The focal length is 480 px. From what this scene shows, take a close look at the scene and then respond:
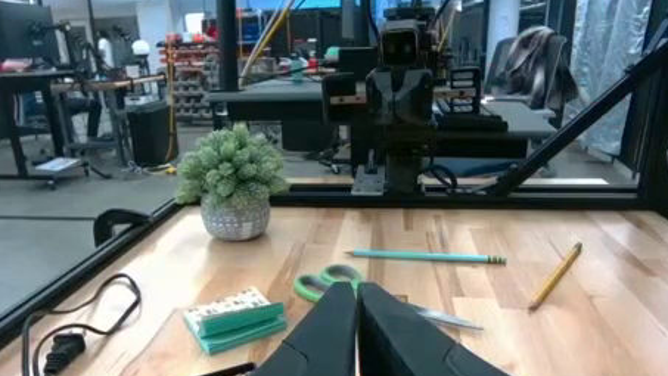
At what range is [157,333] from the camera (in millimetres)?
431

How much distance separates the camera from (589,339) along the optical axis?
1.371 ft

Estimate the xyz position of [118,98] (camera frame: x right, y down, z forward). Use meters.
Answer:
(-1.948, -0.812, 4.260)

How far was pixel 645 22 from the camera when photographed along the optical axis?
3.800 meters

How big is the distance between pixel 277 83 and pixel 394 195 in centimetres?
68.1

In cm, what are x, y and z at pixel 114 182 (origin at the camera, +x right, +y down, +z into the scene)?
(-176.2, -4.8, 373.8)

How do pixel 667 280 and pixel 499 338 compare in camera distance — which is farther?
pixel 667 280

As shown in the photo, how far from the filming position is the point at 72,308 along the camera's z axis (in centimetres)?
46.2

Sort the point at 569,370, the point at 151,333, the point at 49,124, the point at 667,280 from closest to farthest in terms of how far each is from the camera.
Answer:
the point at 569,370
the point at 151,333
the point at 667,280
the point at 49,124

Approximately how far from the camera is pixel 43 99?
4.013 meters

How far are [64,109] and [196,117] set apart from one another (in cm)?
126.9

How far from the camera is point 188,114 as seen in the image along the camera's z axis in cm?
497.9

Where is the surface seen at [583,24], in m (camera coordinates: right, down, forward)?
(2.080, -1.366, 4.165)

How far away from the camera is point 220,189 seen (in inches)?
23.49

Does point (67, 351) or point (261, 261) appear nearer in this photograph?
point (67, 351)

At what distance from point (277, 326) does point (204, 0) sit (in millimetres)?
5034

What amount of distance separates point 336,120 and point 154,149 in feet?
12.881

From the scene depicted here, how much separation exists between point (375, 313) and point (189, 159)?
58.7 centimetres

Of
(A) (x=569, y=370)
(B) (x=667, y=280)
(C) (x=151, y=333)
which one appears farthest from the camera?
(B) (x=667, y=280)

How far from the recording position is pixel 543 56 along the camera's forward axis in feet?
8.116

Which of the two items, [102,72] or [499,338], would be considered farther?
[102,72]

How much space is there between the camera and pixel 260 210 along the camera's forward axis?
63.5 centimetres

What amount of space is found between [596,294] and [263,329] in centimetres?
34.1
